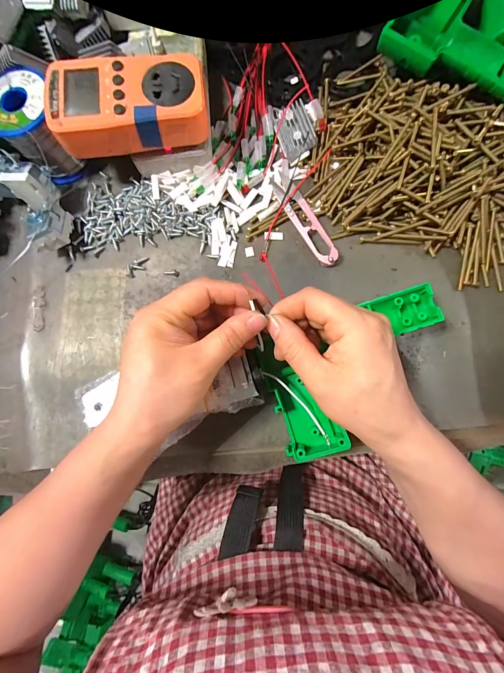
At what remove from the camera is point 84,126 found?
226 mm

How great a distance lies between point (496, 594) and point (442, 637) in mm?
68

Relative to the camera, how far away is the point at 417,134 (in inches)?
9.90

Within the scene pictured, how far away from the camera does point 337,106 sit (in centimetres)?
29.0

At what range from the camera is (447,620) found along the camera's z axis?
0.551ft

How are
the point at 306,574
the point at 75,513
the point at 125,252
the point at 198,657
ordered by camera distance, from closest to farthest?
the point at 198,657, the point at 75,513, the point at 306,574, the point at 125,252

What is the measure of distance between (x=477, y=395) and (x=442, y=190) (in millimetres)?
184

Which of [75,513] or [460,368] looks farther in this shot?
[460,368]

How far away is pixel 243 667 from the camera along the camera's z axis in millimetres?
139

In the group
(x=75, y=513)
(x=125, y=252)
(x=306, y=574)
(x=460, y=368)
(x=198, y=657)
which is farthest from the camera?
(x=125, y=252)

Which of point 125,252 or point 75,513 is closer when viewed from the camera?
point 75,513

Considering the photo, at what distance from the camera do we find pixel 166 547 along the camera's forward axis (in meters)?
0.328

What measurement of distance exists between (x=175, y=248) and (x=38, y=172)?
13.4cm

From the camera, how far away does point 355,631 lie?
0.156m

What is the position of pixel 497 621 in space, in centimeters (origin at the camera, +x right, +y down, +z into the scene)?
(16.8, 19.4, 19.6)

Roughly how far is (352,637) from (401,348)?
7.82 inches

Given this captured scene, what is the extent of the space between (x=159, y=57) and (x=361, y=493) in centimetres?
48.3

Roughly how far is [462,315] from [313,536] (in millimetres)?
241

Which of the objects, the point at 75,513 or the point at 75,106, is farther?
the point at 75,106

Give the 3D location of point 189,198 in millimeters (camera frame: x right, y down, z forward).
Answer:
(-61, -135, 281)

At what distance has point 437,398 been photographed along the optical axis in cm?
24.8

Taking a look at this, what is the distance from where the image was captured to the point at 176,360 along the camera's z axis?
16.8 cm

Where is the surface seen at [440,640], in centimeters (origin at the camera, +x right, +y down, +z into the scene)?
(10.1, 16.2, 15.3)
